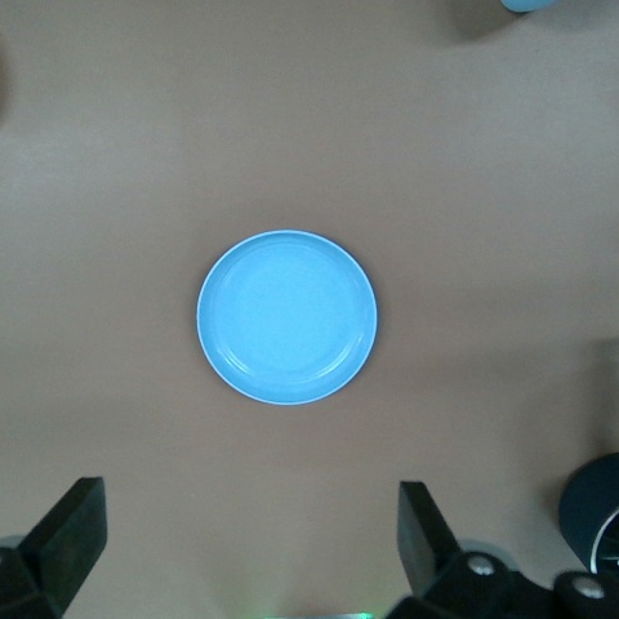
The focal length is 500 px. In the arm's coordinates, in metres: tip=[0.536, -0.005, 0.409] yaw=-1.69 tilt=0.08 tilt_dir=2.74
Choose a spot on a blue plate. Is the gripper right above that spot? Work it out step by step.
Blue plate: at (288, 312)
Going straight down, the gripper lands at: (284, 294)
Error right in the picture ~ 0.004 m
Error up in the picture ~ -0.022 m
Picture right, in the arm's axes = (cos(yaw), sin(yaw)) = (cos(-1.69), sin(-1.69)) = (-0.119, -0.993)
Picture up, in the arm's axes = (-sin(yaw), cos(yaw)) = (0.993, -0.119)
Move = error right * picture right + error up * picture up = 0.004 * (-0.119, -0.993) + (-0.022) * (0.993, -0.119) = (-0.022, -0.001) m
Target = tip + move = (0.536, -0.005) + (-0.022, -0.001) = (0.514, -0.006) m
Length of the move = sqrt((-0.022)**2 + (-0.001)**2) = 0.022 m
Lined up (within 0.02 m)? 0.022 >= 0.02, so no
